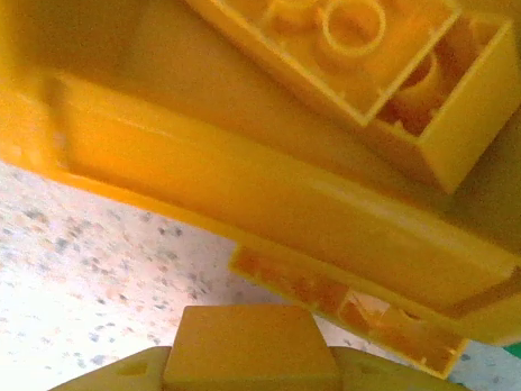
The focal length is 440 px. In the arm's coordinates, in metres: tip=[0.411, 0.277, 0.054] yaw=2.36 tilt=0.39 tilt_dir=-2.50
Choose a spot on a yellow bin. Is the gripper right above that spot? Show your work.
Yellow bin: at (257, 187)
Going straight down, the gripper lands at: (254, 371)
Gap right in the image ≈ 0.000 m
Gap up in the image ≈ 0.040 m
Image right, in the arm's axes = (cos(yaw), sin(yaw)) = (cos(2.36), sin(2.36)) = (-0.710, 0.704)
Image up, in the arm's axes = (-sin(yaw), cos(yaw)) = (-0.704, -0.710)
Move = gap right · image right + gap up · image up = 0.000 · (-0.710, 0.704) + 0.040 · (-0.704, -0.710) = (-0.028, -0.028) m
Goal = tip + move = (0.411, 0.277) + (-0.028, -0.028) = (0.383, 0.249) m
Distance to move = √((-0.028)² + (-0.028)²) = 0.040 m
Lined up (within 0.02 m)? 0.040 ≥ 0.02, so no
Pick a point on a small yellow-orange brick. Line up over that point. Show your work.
Small yellow-orange brick: at (243, 354)
Going straight down, the gripper lands at: (254, 371)
Gap right in the image ≈ -0.004 m
Gap up in the image ≈ 0.009 m
Image right, in the arm's axes = (cos(yaw), sin(yaw)) = (cos(2.36), sin(2.36)) = (-0.710, 0.704)
Image up, in the arm's axes = (-sin(yaw), cos(yaw)) = (-0.704, -0.710)
Move = gap right · image right + gap up · image up = -0.004 · (-0.710, 0.704) + 0.009 · (-0.704, -0.710) = (-0.003, -0.009) m
Goal = tip + move = (0.411, 0.277) + (-0.003, -0.009) = (0.408, 0.268) m
Distance to move = √((-0.003)² + (-0.009)²) = 0.009 m
Already lined up (within 0.02 m)? 0.009 < 0.02, so yes
